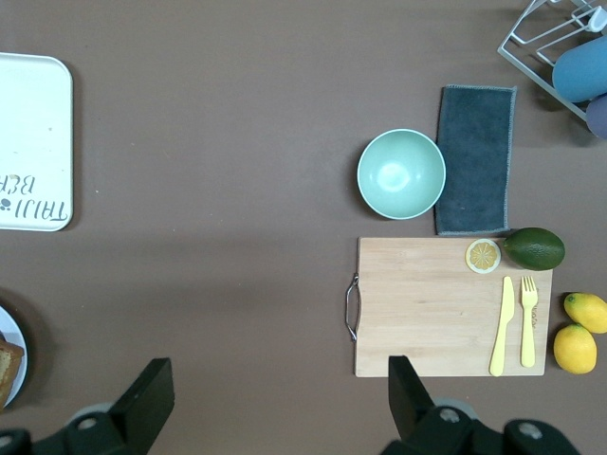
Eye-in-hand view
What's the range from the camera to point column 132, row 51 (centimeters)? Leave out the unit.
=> 56.2
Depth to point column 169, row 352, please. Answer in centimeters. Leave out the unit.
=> 60.8
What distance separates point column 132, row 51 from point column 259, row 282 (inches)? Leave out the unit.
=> 16.2
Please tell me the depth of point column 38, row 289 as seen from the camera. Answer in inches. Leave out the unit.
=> 23.2
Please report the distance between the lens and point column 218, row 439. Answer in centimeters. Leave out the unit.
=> 62.5
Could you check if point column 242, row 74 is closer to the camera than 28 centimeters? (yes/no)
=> no
